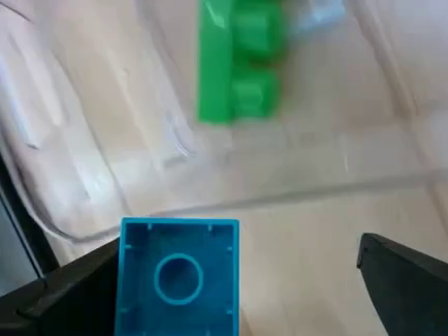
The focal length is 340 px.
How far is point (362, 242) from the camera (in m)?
0.11
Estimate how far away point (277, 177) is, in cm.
20.3
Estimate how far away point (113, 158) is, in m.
0.27
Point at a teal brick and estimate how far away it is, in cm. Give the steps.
Location: (180, 279)
Edges: (117, 281), (238, 281)
Span in the image = 238 − 117 = 121 px
Physical span ≈ 3.0 cm
Depth = focal length × physical span ÷ span in the image = 340 × 3.0 ÷ 121 = 8.4 cm
